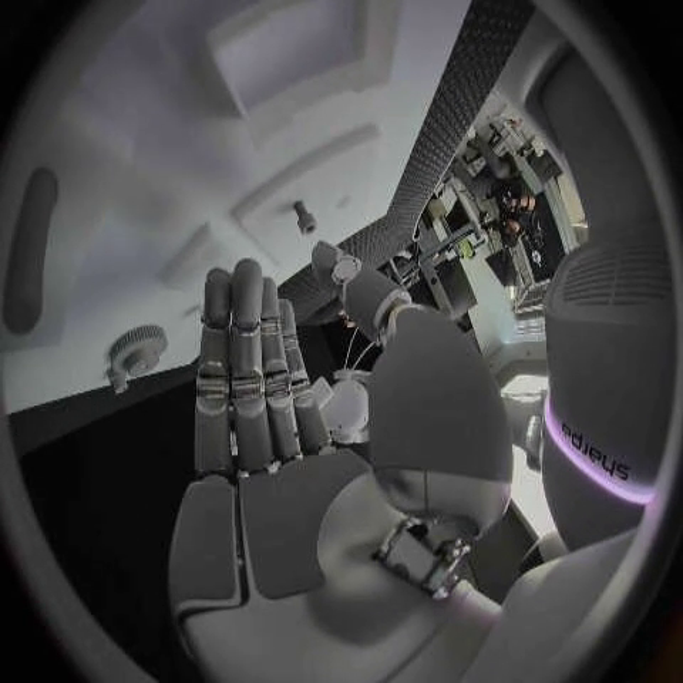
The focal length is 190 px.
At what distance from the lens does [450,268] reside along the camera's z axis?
1136 mm

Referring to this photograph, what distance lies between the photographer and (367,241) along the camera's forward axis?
0.34 meters

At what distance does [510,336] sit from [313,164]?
420.6cm

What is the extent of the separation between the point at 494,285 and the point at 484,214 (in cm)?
146.2

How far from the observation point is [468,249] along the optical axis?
1095 millimetres

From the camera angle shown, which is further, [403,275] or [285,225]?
[403,275]

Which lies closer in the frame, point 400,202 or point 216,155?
point 216,155

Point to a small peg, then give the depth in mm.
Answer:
(303, 216), 133 mm

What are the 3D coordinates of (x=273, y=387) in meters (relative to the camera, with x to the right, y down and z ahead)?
(-0.033, 0.019, 0.097)

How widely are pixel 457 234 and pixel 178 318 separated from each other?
1.39 metres

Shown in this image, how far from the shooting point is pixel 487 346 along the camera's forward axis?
117.64 inches

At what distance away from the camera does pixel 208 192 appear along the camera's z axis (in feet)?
0.25

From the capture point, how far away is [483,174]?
4.709 ft

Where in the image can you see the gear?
(137, 352)

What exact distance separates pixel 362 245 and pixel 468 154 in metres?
2.53

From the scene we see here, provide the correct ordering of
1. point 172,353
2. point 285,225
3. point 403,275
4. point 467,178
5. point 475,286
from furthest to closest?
point 475,286 > point 467,178 > point 403,275 > point 172,353 > point 285,225

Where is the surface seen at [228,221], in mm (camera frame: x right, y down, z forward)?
(-71, -63, 105)

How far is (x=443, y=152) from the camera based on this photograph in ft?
0.58

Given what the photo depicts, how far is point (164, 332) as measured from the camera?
0.14 m
